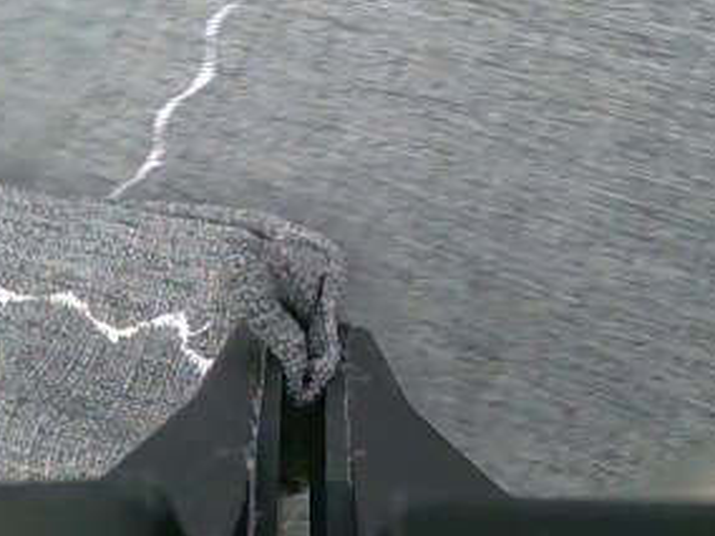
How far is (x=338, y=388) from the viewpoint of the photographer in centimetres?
12.2

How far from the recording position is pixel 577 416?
18.2 cm

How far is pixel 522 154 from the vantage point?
0.194 m

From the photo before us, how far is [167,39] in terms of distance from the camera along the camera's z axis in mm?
212

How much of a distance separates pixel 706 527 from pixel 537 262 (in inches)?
6.16

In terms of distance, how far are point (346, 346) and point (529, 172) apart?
0.236 ft

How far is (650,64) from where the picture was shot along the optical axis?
0.635ft

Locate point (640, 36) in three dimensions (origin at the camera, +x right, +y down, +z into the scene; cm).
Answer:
(5.6, -4.6, 19.5)

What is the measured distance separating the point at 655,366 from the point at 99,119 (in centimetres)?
12.4

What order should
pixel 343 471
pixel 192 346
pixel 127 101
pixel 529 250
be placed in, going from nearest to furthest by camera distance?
pixel 343 471, pixel 192 346, pixel 529 250, pixel 127 101

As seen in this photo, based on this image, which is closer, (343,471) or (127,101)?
(343,471)

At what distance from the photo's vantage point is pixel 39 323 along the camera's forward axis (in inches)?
6.85

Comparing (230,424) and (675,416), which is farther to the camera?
(675,416)

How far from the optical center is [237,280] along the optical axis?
0.171m

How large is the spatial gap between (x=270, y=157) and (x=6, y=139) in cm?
6.0

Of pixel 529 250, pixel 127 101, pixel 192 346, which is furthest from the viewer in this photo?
pixel 127 101

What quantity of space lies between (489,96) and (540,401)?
61 mm

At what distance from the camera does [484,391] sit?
7.31 inches

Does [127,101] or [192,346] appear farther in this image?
[127,101]

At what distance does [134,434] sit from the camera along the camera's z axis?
17.1 centimetres

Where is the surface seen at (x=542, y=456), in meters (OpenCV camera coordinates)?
(0.034, 0.034, 0.181)

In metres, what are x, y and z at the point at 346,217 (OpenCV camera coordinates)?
(-0.002, -0.010, 0.197)

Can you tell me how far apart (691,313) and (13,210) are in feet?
0.413
